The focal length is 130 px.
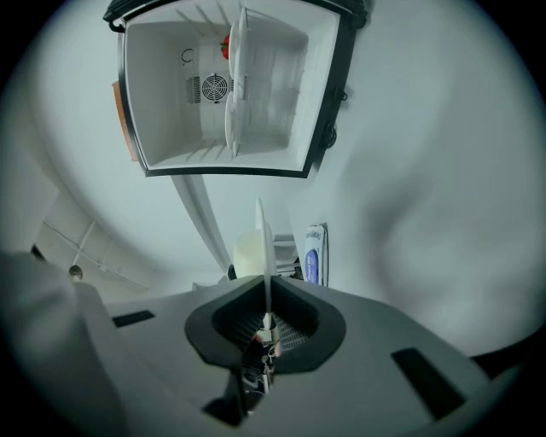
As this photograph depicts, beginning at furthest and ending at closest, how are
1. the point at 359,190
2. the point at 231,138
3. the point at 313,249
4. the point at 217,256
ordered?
1. the point at 217,256
2. the point at 313,249
3. the point at 231,138
4. the point at 359,190

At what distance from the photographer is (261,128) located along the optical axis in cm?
40.8

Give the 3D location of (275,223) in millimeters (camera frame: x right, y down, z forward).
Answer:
(42, 95, 1454)

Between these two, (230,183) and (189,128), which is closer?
(189,128)

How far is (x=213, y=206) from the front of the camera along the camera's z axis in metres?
1.170

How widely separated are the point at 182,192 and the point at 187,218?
268mm

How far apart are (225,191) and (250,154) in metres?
0.793

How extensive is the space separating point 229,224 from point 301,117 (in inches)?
51.11

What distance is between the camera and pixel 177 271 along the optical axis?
2156mm

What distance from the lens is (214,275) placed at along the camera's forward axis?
2.235 metres

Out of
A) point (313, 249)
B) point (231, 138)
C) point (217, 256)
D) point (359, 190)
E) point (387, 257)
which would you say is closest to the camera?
point (387, 257)

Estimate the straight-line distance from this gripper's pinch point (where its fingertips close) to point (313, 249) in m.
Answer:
0.261

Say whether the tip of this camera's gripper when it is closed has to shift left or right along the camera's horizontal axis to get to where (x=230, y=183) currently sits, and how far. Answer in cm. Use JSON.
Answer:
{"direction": "left", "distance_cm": 32.9}

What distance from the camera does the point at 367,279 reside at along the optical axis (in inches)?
7.25

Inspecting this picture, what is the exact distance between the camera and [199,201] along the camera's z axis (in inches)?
43.33

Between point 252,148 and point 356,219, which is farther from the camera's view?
point 252,148

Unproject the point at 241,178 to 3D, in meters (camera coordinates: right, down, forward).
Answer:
(-0.245, -0.283, 0.973)

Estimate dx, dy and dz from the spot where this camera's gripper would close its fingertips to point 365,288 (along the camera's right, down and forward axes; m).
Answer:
(0.176, 0.082, 0.078)

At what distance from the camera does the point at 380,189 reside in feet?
0.536

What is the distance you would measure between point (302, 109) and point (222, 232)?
58.55 inches

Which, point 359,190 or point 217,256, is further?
point 217,256

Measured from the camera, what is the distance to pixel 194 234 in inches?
48.70

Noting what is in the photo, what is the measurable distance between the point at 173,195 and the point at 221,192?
384 millimetres

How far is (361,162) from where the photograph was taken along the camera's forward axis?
0.197 m

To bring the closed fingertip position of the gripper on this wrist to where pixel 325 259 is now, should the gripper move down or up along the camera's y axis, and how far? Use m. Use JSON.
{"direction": "down", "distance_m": 0.062}

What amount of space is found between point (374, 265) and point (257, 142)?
46.2 cm

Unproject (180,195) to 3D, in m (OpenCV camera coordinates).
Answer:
(-0.691, -0.149, 0.845)
